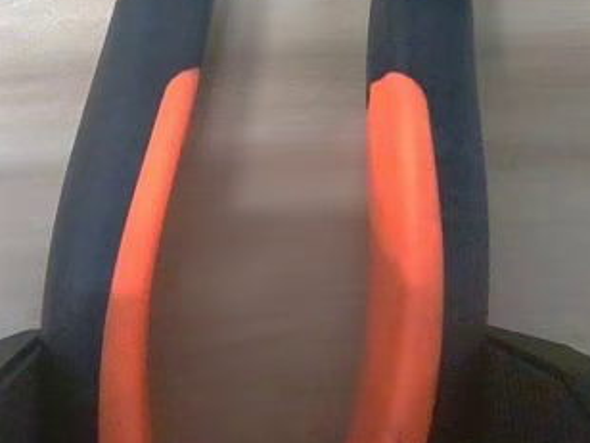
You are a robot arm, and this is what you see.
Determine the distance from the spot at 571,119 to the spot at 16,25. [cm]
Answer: 8.4
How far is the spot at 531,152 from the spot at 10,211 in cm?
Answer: 7.7
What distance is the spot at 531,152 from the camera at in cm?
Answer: 11.8
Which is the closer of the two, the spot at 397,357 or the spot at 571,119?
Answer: spot at 397,357
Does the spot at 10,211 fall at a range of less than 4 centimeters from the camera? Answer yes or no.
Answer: No.
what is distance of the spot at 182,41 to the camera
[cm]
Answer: 10.1
